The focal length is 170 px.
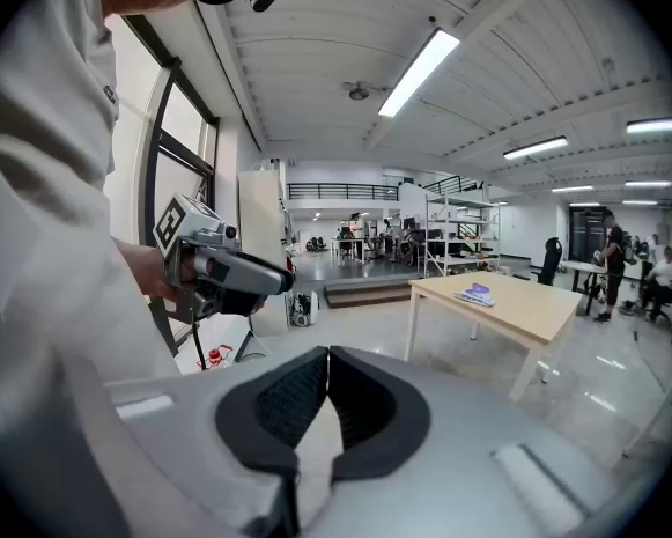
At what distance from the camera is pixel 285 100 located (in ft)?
5.251

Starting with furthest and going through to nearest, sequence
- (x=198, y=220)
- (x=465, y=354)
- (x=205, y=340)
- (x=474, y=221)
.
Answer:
(x=474, y=221) > (x=465, y=354) > (x=205, y=340) > (x=198, y=220)

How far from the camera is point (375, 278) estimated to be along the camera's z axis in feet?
11.983

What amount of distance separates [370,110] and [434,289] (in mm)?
2524

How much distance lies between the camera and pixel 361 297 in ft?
9.683

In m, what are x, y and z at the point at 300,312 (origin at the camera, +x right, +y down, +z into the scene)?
(-0.458, 0.569, 2.178)

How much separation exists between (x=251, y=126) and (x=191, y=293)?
2794mm

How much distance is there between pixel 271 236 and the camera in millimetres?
1777

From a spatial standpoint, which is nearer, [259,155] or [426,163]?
[259,155]

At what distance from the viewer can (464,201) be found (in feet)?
10.473

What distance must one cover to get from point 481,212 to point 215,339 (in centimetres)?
575.6

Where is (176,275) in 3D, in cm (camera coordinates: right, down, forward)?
(-18.2, 1.0, 15.6)

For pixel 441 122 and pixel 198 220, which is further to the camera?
pixel 441 122

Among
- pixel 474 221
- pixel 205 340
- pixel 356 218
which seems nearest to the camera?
pixel 205 340

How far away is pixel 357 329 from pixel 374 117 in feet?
10.110

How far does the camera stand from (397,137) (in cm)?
264.2

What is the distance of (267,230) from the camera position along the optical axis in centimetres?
175.8

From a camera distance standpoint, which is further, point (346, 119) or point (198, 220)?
point (346, 119)

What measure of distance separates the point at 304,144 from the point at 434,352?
375.7 cm

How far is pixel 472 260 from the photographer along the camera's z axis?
331.2cm

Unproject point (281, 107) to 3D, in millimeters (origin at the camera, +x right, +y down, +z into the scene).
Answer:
(-719, -2180, 1733)

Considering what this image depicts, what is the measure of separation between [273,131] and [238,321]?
2.933m

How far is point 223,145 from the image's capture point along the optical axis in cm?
147.8
